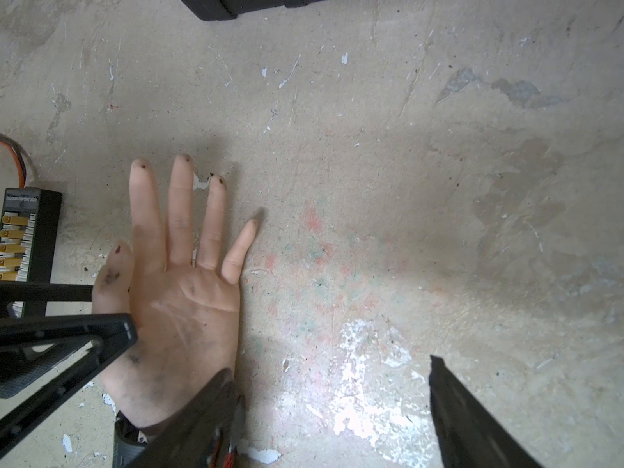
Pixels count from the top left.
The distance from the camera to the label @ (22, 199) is 0.309m.
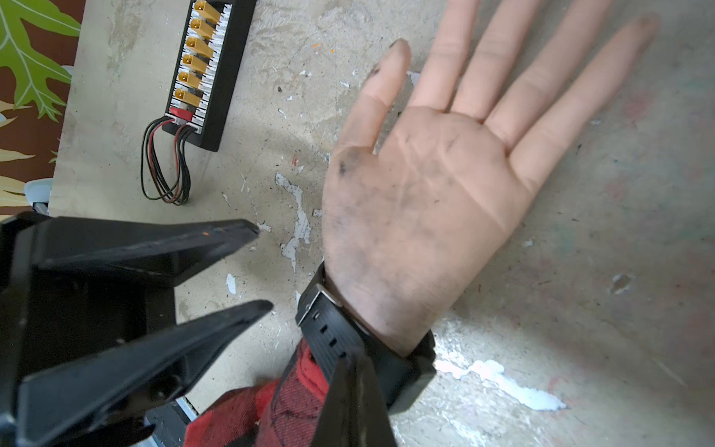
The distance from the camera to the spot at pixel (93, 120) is 0.361m.
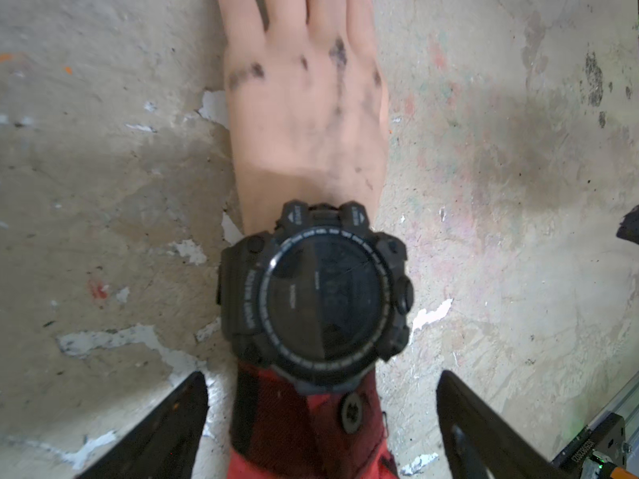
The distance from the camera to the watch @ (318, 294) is 0.082m.
